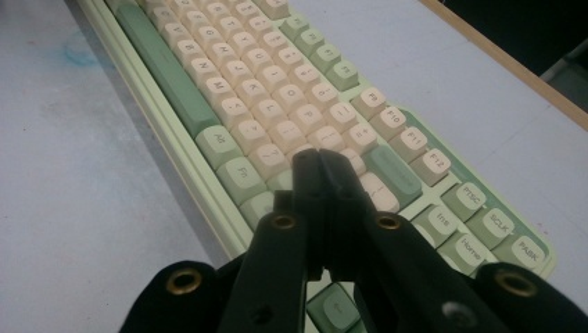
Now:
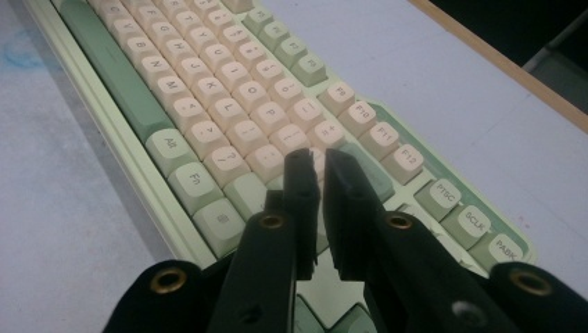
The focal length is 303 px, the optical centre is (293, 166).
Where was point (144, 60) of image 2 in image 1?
[194, 61]
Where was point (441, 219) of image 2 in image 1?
[466, 220]
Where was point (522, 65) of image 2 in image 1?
[539, 75]
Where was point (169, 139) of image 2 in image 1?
[219, 135]
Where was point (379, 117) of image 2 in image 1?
[408, 122]
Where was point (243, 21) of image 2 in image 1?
[280, 27]
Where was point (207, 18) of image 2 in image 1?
[248, 24]
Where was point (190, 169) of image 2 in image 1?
[238, 163]
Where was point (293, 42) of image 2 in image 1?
[328, 49]
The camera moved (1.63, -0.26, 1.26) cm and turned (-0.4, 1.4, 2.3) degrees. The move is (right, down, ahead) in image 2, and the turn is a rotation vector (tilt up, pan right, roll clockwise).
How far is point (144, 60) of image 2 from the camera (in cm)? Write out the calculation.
Match in image 1: (194, 61)
Lens distortion: small
Corrected for the turn = (194, 61) rotated by (0.4, -1.4, -2.3) degrees = (181, 62)
Shift in x = 181 - 144 = 37 px
Pixels from centre = 181 - 293 = -112 px
Depth = (focal length · move right - pixels from centre · move ahead) / shift = (303 · 1.63 - (-112) · 1.26) / 37 = (493.89 - (-141.12)) / 37 = 635.01 / 37 = 17.2 cm
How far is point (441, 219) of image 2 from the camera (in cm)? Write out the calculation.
Match in image 1: (466, 220)
Lens distortion: small
Corrected for the turn = (466, 220) rotated by (0.4, -1.4, -2.3) degrees = (458, 210)
Shift in x = 458 - 441 = 17 px
Pixels from centre = 458 - 293 = 165 px
Depth = (focal length · move right - pixels from centre · move ahead) / shift = (303 · 1.63 - 165 · 1.26) / 17 = (493.89 - 207.9) / 17 = 285.99 / 17 = 16.8 cm
